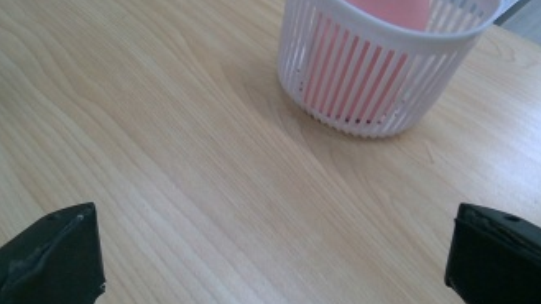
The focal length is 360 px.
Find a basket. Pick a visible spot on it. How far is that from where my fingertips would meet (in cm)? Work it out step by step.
Where the fingertips would meet: at (269, 214), depth: about 11.2 cm
Basket: at (379, 66), depth: about 20.6 cm
Ahead = object depth - fingertip depth = 20.6 - 11.2 = 9.4 cm
Right of the fingertips: about 7.1 cm
Down from the fingertips: about -8.0 cm
Distance = sqrt(ahead^2 + right^2 + down^2) = sqrt(9.4^2 + 7.1^2 + (-8.0)^2) = 14.2 cm
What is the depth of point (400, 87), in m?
0.218
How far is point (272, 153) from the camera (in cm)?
25.5
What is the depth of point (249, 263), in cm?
20.8
